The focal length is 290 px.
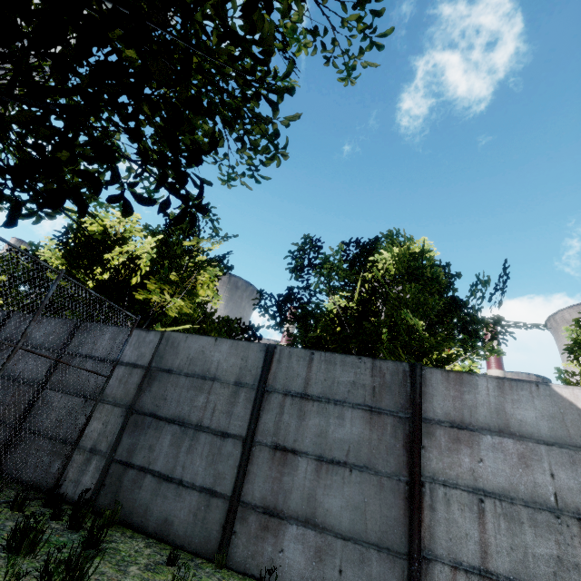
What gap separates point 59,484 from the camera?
19.6 ft

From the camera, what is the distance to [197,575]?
14.0 ft

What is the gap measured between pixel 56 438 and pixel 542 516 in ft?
30.1

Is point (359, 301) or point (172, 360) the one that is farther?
point (359, 301)

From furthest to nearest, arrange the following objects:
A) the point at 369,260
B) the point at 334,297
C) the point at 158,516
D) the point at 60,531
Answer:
the point at 369,260 > the point at 334,297 > the point at 158,516 > the point at 60,531

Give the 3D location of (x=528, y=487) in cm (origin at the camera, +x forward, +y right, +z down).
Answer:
(434, 356, 293)

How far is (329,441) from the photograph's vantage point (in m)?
5.16

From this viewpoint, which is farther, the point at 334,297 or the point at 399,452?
the point at 334,297

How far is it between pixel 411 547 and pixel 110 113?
684 centimetres

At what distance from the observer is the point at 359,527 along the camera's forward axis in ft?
14.8

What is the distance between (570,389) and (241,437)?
5.75 metres

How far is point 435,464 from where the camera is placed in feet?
15.5

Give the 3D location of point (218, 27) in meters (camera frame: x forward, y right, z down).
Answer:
(2.65, -0.66, -2.40)

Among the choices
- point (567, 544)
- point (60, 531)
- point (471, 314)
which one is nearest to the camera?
point (567, 544)

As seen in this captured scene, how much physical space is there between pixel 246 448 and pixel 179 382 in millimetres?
2117

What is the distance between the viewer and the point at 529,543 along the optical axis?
4.05 meters

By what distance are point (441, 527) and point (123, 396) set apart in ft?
21.7

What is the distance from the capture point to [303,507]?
4809 millimetres

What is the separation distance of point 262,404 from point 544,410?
15.8ft

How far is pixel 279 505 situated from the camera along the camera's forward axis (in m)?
4.90

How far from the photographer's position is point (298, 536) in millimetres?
4645

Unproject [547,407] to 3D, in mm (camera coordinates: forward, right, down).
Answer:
(4762, 4219, 1912)

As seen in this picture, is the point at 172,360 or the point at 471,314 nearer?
the point at 172,360
